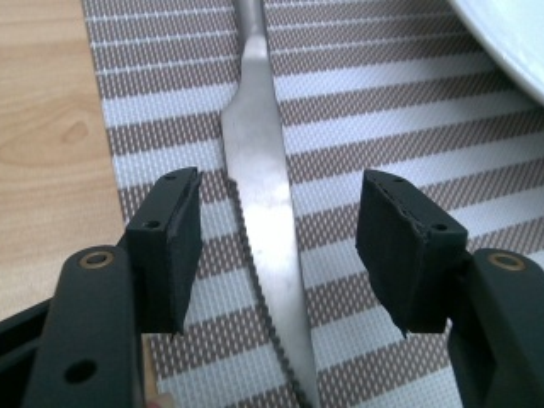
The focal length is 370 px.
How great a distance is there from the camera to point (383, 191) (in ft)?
0.295

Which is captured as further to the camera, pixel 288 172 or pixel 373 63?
pixel 373 63

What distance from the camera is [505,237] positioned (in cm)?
13.6

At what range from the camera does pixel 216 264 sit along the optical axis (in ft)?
0.363

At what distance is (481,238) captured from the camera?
134 millimetres

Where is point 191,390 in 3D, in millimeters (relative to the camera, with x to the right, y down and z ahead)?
(-22, 49, 97)

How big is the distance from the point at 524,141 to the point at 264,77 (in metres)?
0.111

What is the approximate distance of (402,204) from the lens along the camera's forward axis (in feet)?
0.273

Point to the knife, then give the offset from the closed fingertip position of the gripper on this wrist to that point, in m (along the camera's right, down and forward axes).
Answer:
[262, 196], offset (-0.003, 0.002, 0.012)

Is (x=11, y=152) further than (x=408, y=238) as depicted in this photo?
Yes

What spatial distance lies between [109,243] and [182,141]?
4.1 centimetres

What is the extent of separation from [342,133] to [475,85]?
0.072 m

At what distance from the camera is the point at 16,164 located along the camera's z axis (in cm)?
11.0

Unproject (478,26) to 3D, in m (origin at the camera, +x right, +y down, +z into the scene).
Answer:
(0.067, -0.058, 0.122)

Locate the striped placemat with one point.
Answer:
[407, 170]

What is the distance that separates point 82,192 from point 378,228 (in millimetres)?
87

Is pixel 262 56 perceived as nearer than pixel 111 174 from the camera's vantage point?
No

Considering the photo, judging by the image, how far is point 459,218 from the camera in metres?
0.135

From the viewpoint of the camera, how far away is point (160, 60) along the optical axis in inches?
5.32
